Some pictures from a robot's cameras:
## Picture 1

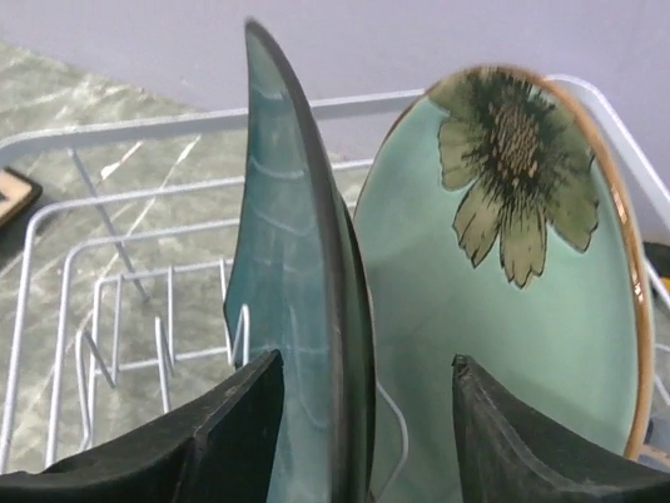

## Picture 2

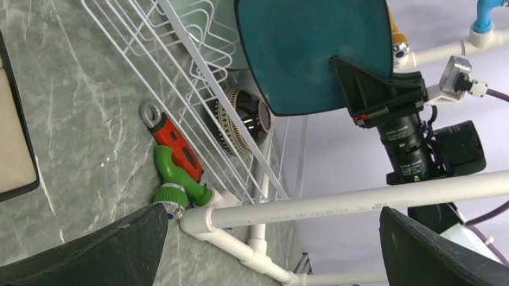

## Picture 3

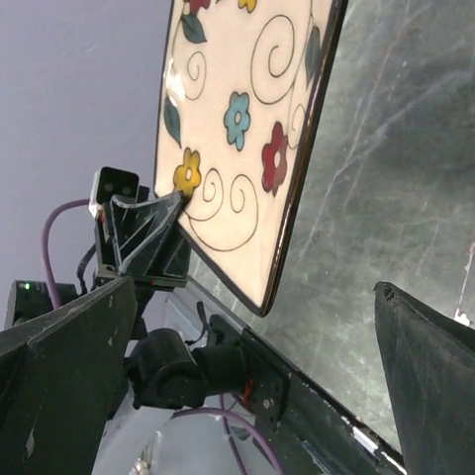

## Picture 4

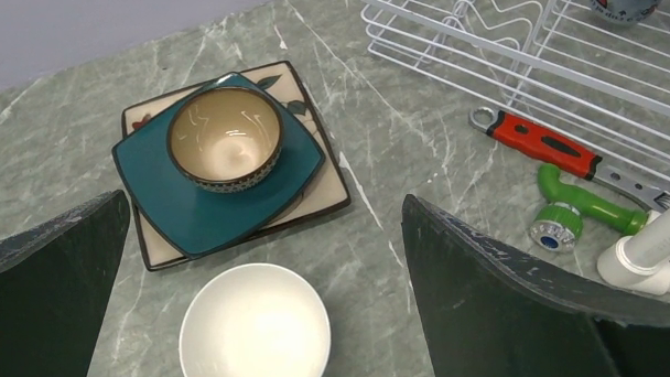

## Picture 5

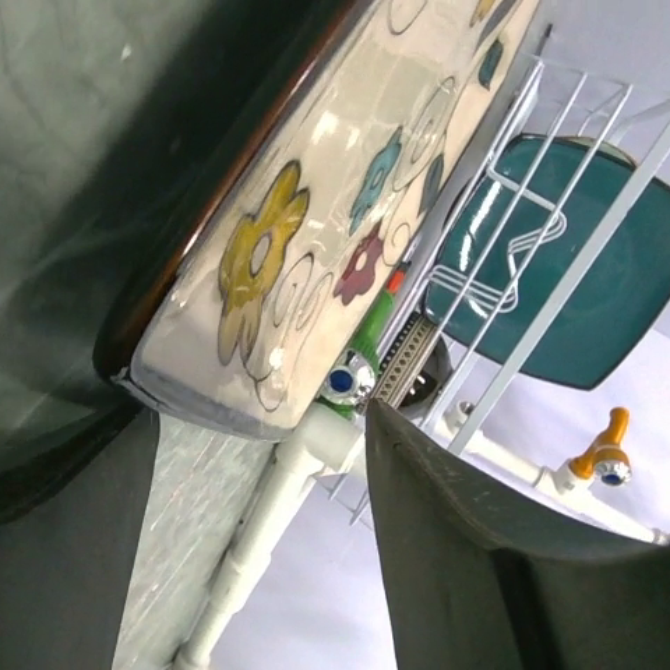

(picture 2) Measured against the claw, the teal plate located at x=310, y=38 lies right.
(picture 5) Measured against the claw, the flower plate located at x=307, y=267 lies right.
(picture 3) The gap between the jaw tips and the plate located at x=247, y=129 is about 133 millimetres.
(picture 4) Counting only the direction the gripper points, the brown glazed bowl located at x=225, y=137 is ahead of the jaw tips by 239 millimetres.
